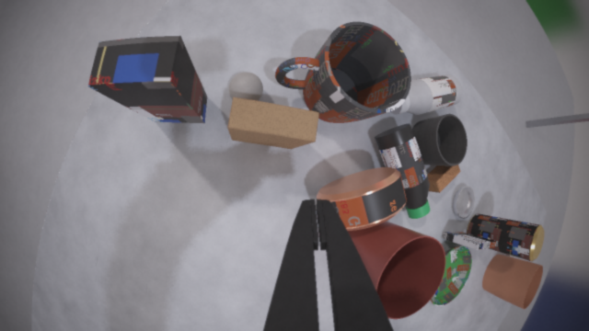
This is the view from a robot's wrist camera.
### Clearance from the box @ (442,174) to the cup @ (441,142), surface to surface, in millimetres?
7

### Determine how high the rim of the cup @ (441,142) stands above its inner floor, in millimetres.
49

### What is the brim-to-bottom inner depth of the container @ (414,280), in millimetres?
105

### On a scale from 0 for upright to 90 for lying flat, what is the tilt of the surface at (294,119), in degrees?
90

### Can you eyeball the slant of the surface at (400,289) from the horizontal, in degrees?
90

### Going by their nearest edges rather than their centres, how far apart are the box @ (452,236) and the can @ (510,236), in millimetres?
12

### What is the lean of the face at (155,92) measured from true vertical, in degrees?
0

